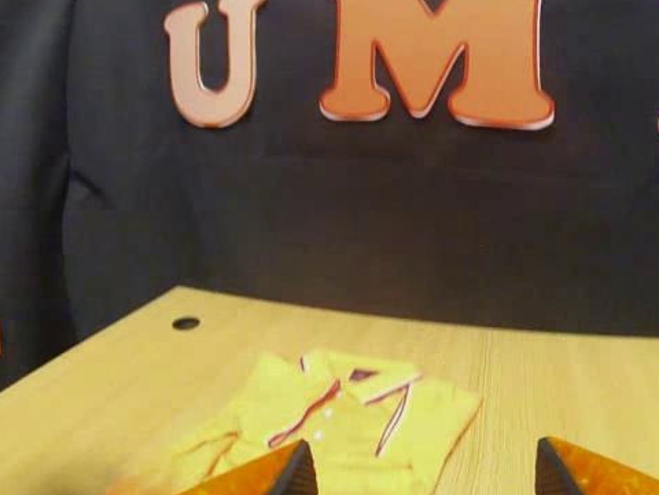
Depth-wise, point x=610, y=274 or point x=89, y=255: which comes first?
[a] point x=89, y=255
[b] point x=610, y=274
b
Estimate how far from the lens point x=258, y=107 is.
[a] 49.6 centimetres
[b] 73.1 centimetres
[c] 33.6 centimetres
b
Is point x=198, y=224 farther from the camera than point x=94, y=371?
[a] Yes
[b] No
a
Point x=59, y=406 is how far from the camera?
[a] 108.2 centimetres
[b] 50.8 centimetres
b
the depth at point x=499, y=245?
[a] 105.2 centimetres
[b] 65.5 centimetres
[c] 25.4 centimetres
[d] 40.8 centimetres
b
